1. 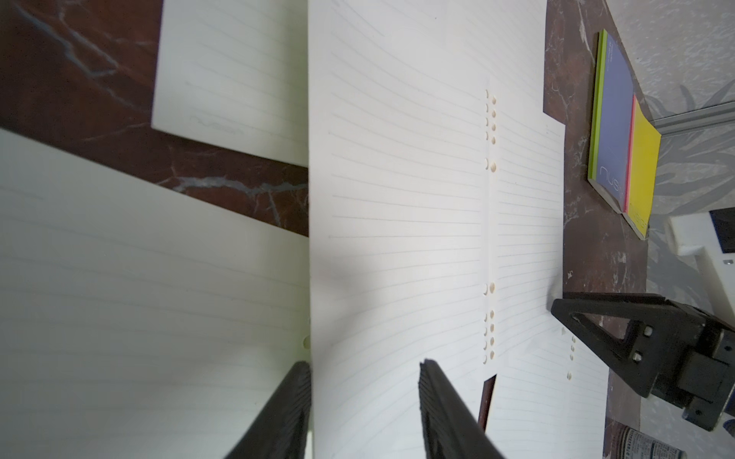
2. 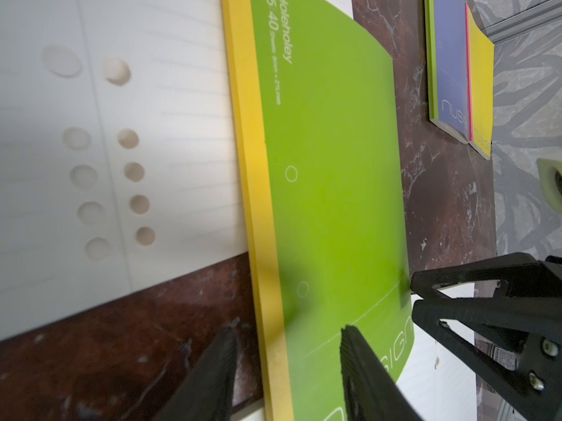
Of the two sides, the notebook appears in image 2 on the left.
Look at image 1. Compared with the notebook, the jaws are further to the right in the image.
